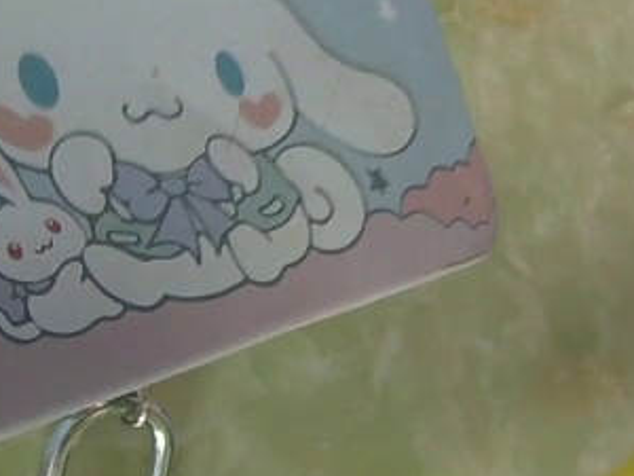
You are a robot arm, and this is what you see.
Guess how far pixel <258, 290> is from the lens. (Unit: centimetres) Answer in JSON.
Answer:
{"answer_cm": 14.2}
Guess how far pixel <442, 238> is from the lens. (Unit: centimetres) Answer in JSON.
Answer:
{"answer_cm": 17.7}
Guess how far pixel <151, 123> is from the lens. (Unit: centimetres) Answer in JSON.
Answer:
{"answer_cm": 13.7}
